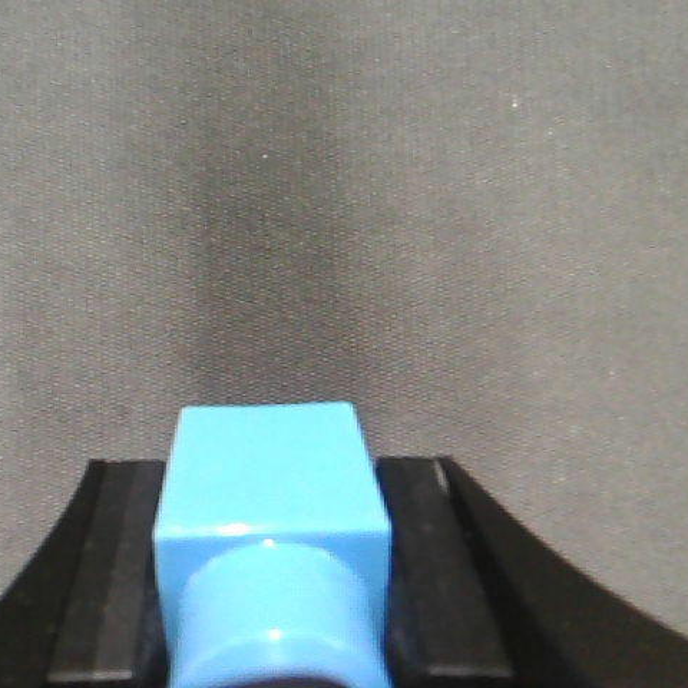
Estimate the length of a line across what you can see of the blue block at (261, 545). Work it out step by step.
Real size ≈ 2.7 cm
Opposite edges: (155, 545), (390, 545)
Size in the image = 390 - 155 = 235 px
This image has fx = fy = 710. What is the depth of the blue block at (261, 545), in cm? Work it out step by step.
Distance = focal length × real size / size in the image = 710 × 2.7 / 235 = 8.2 cm
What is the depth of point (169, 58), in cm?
24.5
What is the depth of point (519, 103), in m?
0.248
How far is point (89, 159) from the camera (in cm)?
24.2
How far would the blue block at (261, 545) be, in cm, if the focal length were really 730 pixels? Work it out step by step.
Distance = focal length × real size / size in the image = 730 × 2.7 / 235 = 8.4 cm
